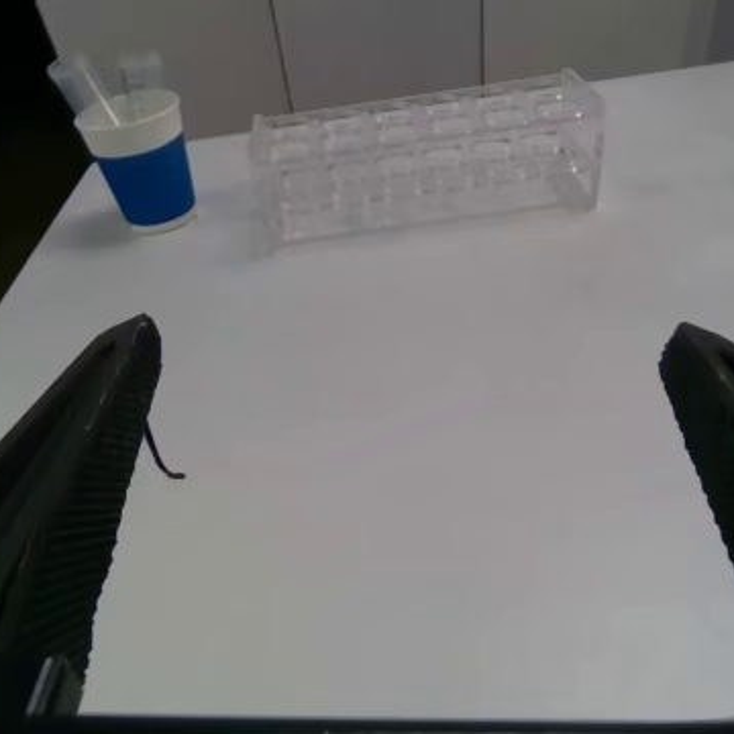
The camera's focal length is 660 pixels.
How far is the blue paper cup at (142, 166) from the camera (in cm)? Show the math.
Real size ~ 10.0 cm
Edge pixels: (124, 99), (160, 231)
Size in the image = sqrt((160 - 124)**2 + (231 - 99)**2) = 137 px
Distance from the camera = focal length * real size / size in the image = 660 * 10.0 / 137 = 48.2 cm
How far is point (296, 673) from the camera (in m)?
0.249
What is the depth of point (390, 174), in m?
0.458
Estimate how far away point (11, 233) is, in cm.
238.8
